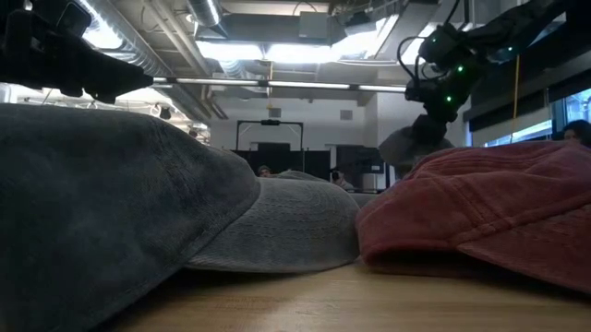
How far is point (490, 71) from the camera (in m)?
0.511
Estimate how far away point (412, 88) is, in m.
0.596
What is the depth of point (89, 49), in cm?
34.0
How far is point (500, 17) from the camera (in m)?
0.500
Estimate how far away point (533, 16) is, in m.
0.473
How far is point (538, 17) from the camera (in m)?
0.470
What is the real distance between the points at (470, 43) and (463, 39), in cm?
1.5
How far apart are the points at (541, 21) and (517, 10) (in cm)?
4.0
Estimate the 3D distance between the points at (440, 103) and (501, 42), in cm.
13.9
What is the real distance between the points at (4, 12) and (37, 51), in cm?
11.8
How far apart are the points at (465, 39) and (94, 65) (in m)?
0.572
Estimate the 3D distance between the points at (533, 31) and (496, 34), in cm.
5.9
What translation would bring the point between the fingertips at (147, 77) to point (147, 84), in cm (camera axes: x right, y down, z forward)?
-0.8, 0.5, 1.5
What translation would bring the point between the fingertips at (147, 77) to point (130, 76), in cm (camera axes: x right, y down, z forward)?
-0.8, 0.6, -2.4
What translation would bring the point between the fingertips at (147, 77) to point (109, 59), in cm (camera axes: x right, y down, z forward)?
-2.7, -1.0, -3.4
